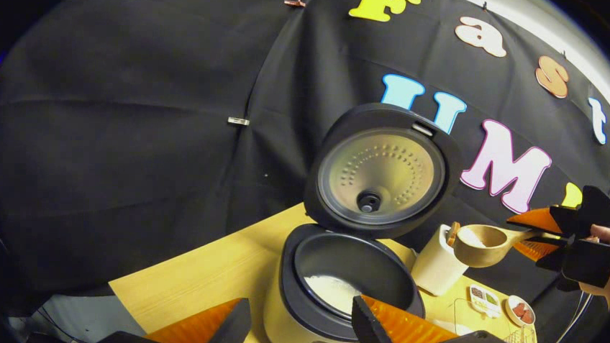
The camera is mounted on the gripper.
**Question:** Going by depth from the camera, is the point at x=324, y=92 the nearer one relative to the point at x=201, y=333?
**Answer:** no

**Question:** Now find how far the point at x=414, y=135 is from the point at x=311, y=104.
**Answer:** about 674 millimetres

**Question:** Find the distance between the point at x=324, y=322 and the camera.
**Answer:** about 191 millimetres

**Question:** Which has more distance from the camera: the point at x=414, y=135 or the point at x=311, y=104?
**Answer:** the point at x=311, y=104

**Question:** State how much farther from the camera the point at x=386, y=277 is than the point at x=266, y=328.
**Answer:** about 102 millimetres

